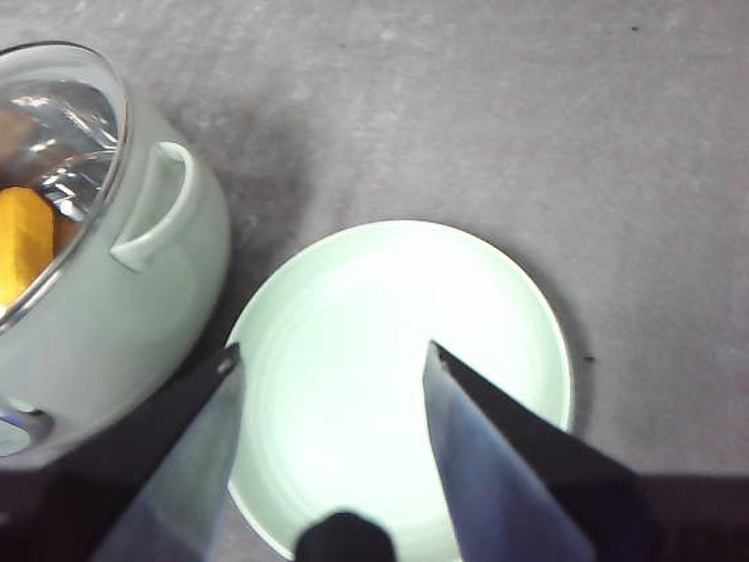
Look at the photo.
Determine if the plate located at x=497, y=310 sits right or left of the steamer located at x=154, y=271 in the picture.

Right.

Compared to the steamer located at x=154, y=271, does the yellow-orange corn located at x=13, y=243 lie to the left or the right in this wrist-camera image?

Left.

